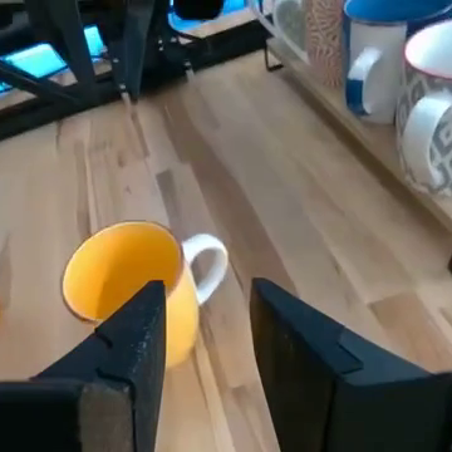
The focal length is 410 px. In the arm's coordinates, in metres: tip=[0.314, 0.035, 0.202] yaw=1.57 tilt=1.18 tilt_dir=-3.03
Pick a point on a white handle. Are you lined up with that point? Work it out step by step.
White handle: pixel (204, 242)
Going straight down, the gripper lands: below the image
Gap right in the image ~ -0.020 m
Gap up in the image ~ 0.140 m
Image right, in the arm's axes = (cos(yaw), sin(yaw)) = (cos(1.57), sin(1.57)) = (0.001, 1.000)
Image up, in the arm's axes = (-sin(yaw), cos(yaw)) = (-1.000, 0.001)
Move = gap right * image right + gap up * image up = -0.020 * (0.001, 1.000) + 0.140 * (-1.000, 0.001) = (-0.140, -0.020) m
New position = tip + move = (0.314, 0.035) + (-0.140, -0.020) = (0.174, 0.015) m
Length of the move = sqrt((-0.140)**2 + (-0.020)**2) = 0.141 m
Lined up (within 0.02 m)? 0.141 >= 0.02, so no
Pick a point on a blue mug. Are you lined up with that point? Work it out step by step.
Blue mug: pixel (382, 20)
Going straight down, the gripper lands: below the image
Gap right in the image ~ 0.155 m
Gap up in the image ~ 0.298 m
Image right, in the arm's axes = (cos(yaw), sin(yaw)) = (cos(1.57), sin(1.57)) = (0.001, 1.000)
Image up, in the arm's axes = (-sin(yaw), cos(yaw)) = (-1.000, 0.001)
Move = gap right * image right + gap up * image up = 0.155 * (0.001, 1.000) + 0.298 * (-1.000, 0.001) = (-0.298, 0.155) m
New position = tip + move = (0.314, 0.035) + (-0.298, 0.155) = (0.016, 0.190) m
Length of the move = sqrt((-0.298)**2 + 0.155**2) = 0.336 m
Lined up (within 0.02 m)? 0.336 >= 0.02, so no
